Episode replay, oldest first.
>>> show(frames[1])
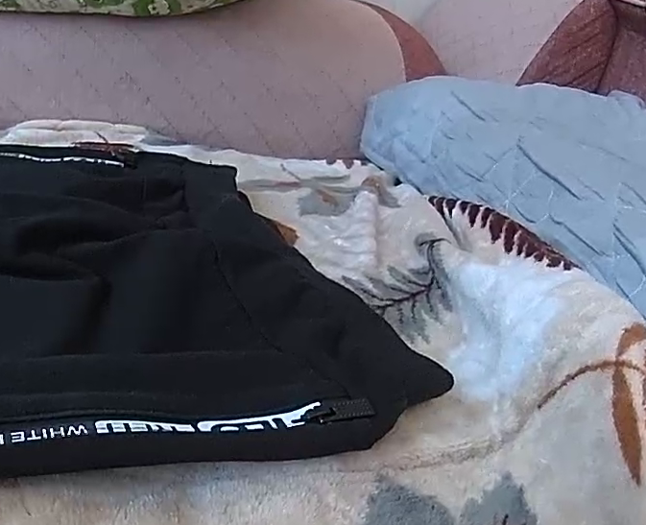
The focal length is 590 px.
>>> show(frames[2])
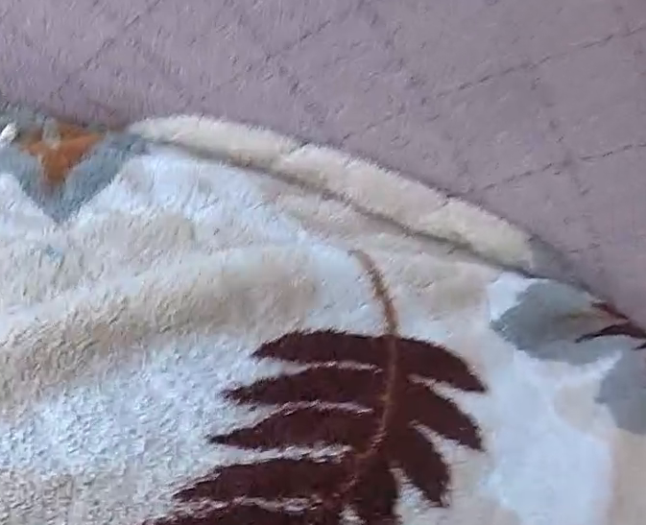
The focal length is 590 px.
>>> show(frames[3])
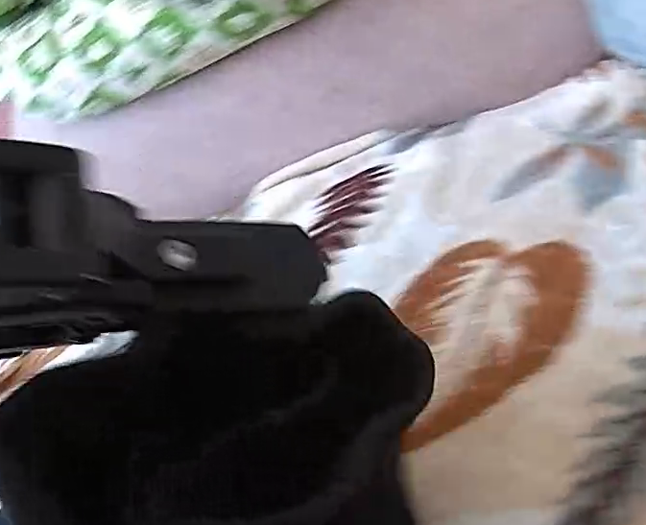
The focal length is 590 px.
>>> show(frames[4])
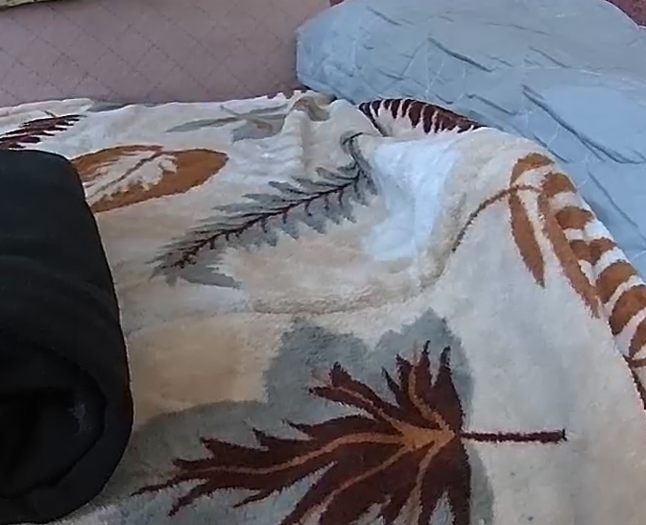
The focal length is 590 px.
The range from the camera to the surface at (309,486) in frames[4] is 146mm.
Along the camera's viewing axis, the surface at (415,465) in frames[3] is 231mm out.
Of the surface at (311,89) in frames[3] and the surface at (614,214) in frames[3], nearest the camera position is the surface at (614,214) in frames[3].
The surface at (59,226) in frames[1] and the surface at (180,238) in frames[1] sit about 56mm from each other.
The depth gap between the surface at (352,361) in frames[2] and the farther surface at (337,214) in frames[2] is 29mm.
